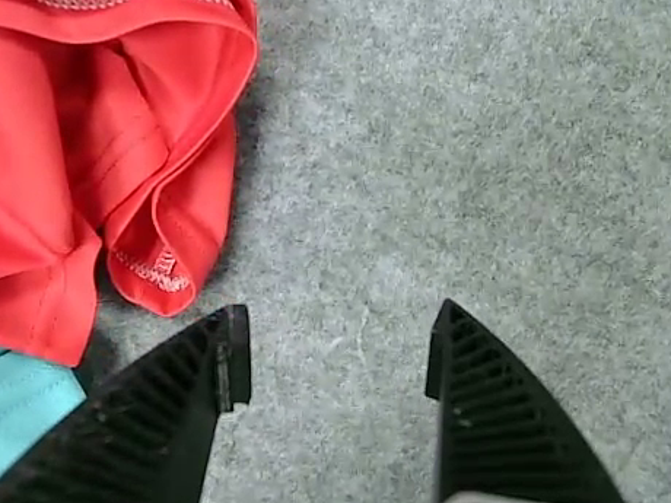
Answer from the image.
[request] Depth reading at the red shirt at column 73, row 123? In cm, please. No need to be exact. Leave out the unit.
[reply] 20
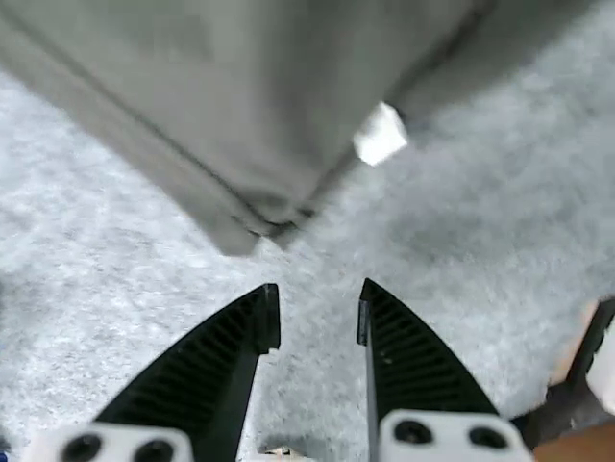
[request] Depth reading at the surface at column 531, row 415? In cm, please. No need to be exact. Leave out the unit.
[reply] 23
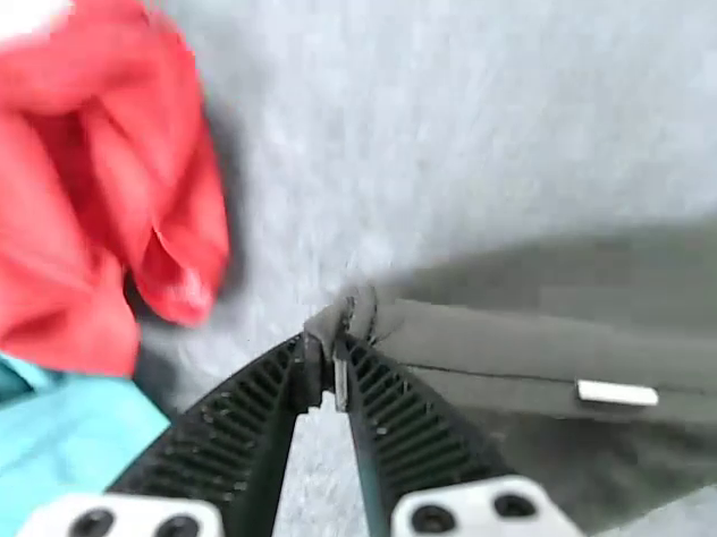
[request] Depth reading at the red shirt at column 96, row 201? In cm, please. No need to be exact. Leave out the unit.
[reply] 23
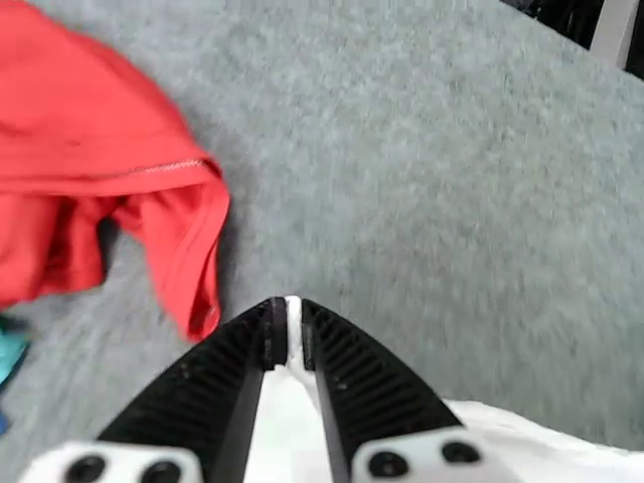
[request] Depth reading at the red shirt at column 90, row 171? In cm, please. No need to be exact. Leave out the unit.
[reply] 24
